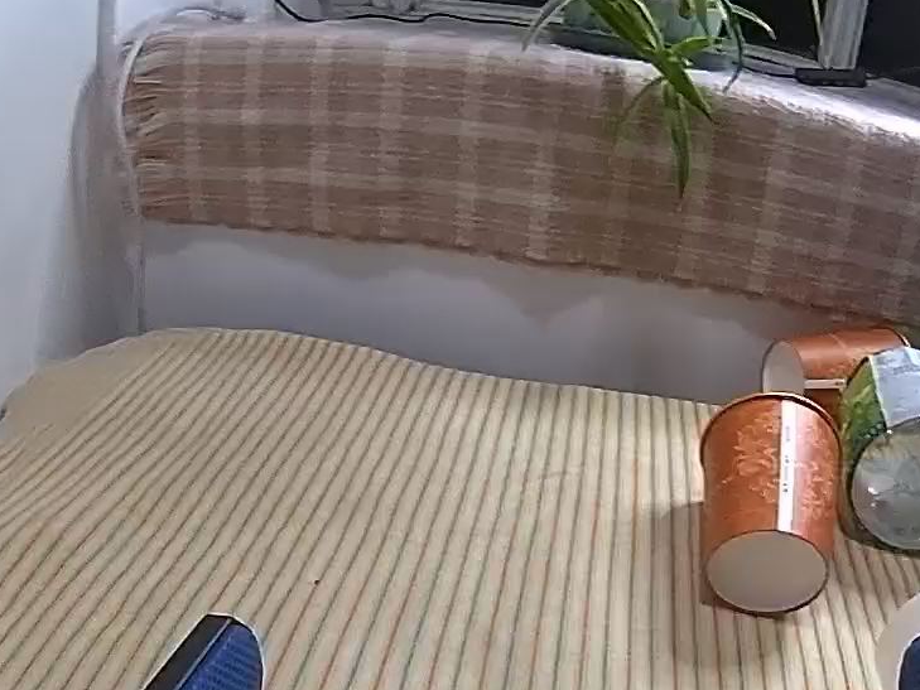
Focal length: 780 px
I'm about to grab the orange patterned cup near (770, 450). How wide is it? Answer in inches.
=> Approximately 2.2 in.
The orange patterned cup near (770, 450) is how far from the camera? Answer in inches.
=> Approximately 12.7 in.
